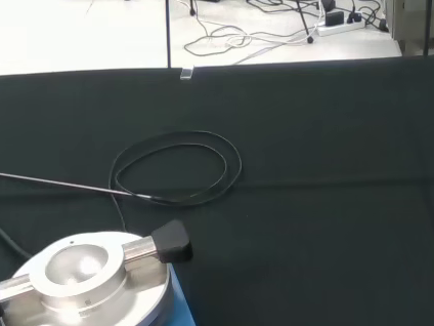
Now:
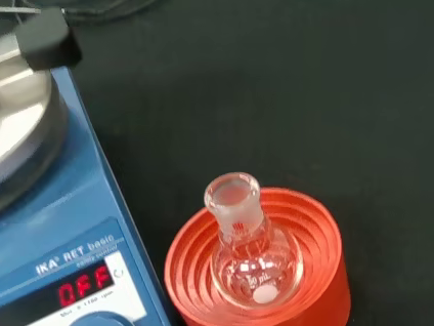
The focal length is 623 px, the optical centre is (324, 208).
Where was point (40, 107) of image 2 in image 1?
[161, 288]
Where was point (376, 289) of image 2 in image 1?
out of view
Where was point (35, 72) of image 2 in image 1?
[160, 263]
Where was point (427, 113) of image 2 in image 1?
[410, 304]
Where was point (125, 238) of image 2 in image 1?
out of view
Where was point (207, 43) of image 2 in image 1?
[255, 234]
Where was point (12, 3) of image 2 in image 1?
[109, 186]
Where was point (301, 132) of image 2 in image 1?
[322, 309]
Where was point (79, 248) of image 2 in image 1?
out of view
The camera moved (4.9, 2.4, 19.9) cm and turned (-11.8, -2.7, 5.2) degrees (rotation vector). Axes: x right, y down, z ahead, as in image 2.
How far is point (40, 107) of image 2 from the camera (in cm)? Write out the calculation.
Same point in image 1: (161, 288)
Lens distortion: small
Corrected for the turn = (161, 288) rotated by (11.8, 2.7, -5.2) degrees = (195, 172)
Shift in x = 195 - 40 = 155 px
Pixels from centre = 195 - 324 = -129 px
Depth = (focal length * move right - pixels from centre * move ahead) / shift = (623 * 4.9 - (-129) * 19.9) / 155 = (3052.7 - (-2567.1)) / 155 = 5619.8 / 155 = 36.3 cm
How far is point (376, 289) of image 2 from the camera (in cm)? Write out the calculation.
Same point in image 1: out of view, so can't triangulate
Depth ≈ 36.4 cm
